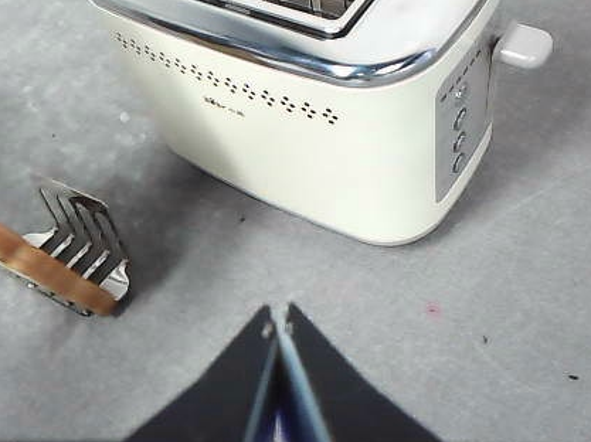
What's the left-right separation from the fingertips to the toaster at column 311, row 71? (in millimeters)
right by 16 mm
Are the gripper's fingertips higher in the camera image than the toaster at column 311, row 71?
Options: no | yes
no
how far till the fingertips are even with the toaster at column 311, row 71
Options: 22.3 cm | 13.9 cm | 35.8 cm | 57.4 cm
22.3 cm
